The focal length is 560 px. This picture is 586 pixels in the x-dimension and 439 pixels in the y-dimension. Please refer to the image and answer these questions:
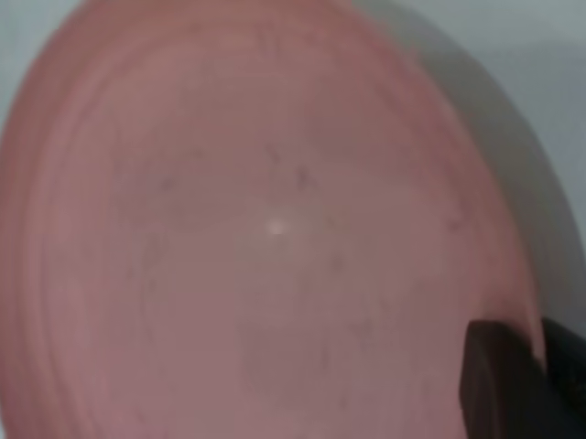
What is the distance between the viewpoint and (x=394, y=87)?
5.47 inches

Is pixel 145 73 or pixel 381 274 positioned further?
pixel 145 73

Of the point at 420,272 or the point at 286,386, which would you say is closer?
the point at 420,272

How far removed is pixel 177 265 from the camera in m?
0.18

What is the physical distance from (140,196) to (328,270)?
0.07 metres

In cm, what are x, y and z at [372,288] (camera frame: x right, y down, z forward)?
(2.2, 1.7, 14.7)

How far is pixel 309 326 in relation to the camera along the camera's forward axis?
15.9 centimetres

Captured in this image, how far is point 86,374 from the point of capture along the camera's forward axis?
20.8 cm

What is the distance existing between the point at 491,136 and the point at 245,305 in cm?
8.5

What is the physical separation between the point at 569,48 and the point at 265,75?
0.257 feet

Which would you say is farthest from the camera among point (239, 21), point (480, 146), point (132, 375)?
point (132, 375)

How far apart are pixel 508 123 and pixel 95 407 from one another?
17.0cm

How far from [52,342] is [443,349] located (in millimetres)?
149

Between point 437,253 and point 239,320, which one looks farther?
point 239,320

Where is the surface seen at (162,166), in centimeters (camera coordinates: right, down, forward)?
(-4.1, -1.9, 18.3)

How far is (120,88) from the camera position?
189 mm

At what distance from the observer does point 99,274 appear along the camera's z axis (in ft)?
0.66

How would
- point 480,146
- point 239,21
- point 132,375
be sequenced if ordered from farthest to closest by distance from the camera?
point 132,375, point 239,21, point 480,146

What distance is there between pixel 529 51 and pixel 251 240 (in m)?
0.09

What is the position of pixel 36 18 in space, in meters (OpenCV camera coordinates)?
(-0.106, -0.087, 0.237)

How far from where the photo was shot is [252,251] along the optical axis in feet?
0.55

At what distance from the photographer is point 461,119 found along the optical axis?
13.5 cm

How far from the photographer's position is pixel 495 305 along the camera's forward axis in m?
0.13
